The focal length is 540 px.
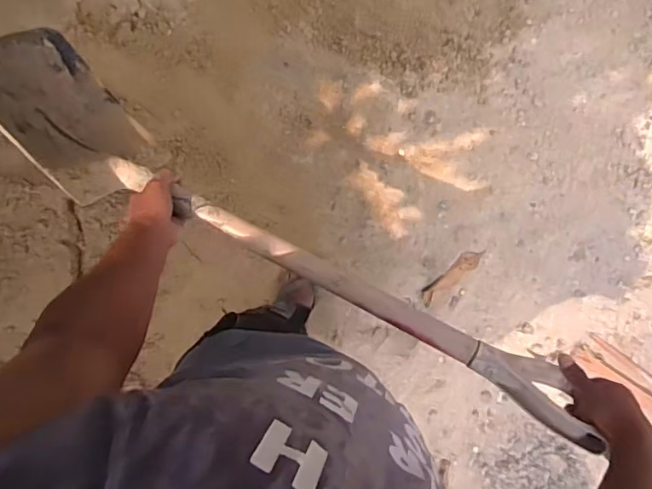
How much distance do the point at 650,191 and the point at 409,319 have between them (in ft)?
4.077

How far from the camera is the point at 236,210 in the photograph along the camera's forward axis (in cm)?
146.9

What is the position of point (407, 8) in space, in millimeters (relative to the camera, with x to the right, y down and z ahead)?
(229, -666, 1499)

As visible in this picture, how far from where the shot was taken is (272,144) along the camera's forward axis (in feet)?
4.898

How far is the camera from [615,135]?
1.644m

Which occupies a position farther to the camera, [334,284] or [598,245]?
[598,245]

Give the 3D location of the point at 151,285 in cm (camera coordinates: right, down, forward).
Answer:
(-19.8, 4.6, 60.2)

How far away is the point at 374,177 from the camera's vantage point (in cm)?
155.2

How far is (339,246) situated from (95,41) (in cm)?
85.3

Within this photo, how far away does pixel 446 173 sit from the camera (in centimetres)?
158.9

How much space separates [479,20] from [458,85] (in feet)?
0.653

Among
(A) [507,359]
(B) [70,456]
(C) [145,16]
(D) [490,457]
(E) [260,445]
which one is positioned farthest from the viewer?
(D) [490,457]

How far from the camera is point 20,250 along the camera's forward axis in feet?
4.295

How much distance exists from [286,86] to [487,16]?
0.636 metres

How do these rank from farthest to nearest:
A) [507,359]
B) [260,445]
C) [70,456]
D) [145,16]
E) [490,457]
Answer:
[490,457] → [145,16] → [507,359] → [260,445] → [70,456]

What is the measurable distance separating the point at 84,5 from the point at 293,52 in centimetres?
56.6

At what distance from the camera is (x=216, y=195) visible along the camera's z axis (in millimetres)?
1451

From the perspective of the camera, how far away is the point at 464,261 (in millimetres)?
1580

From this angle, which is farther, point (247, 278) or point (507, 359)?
point (247, 278)

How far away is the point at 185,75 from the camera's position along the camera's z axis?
144.6cm

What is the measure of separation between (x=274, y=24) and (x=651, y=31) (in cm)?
114.7

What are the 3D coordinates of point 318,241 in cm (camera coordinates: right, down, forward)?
(-2.3, -1.1, 152.2)

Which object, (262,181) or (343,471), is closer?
(343,471)
